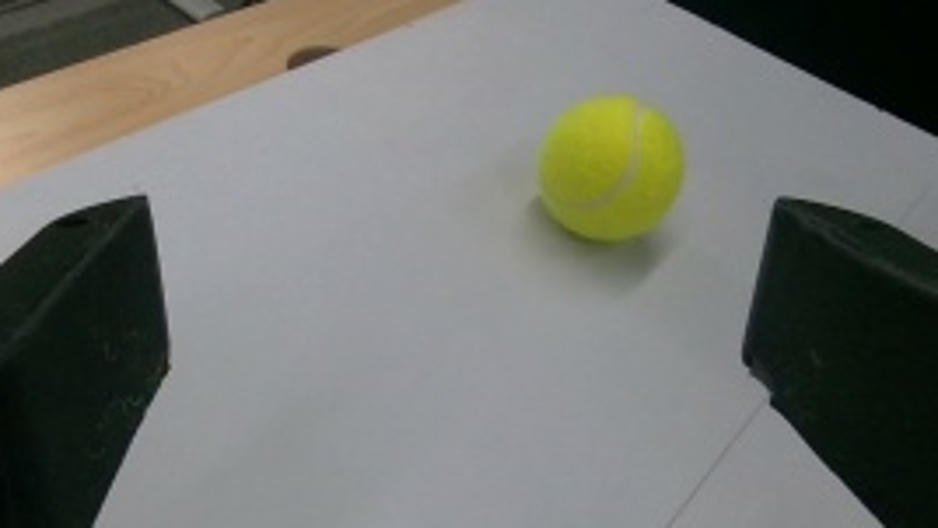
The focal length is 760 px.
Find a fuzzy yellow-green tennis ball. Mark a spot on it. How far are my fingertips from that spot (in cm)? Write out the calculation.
Where the fingertips would meet: at (442, 275), depth ≈ 10.8 cm
Fuzzy yellow-green tennis ball: at (614, 148), depth ≈ 32.8 cm
Ahead = object depth − fingertip depth = 32.8 − 10.8 = 22.0 cm
Right of the fingertips ≈ 8.4 cm
Down from the fingertips ≈ -6.4 cm
Total distance = √(ahead² + right² + down²) = √(22.0² + 8.4² + (-6.4)²) = 24.4 cm
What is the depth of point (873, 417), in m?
0.082
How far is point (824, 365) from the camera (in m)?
0.090
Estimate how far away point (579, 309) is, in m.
0.336
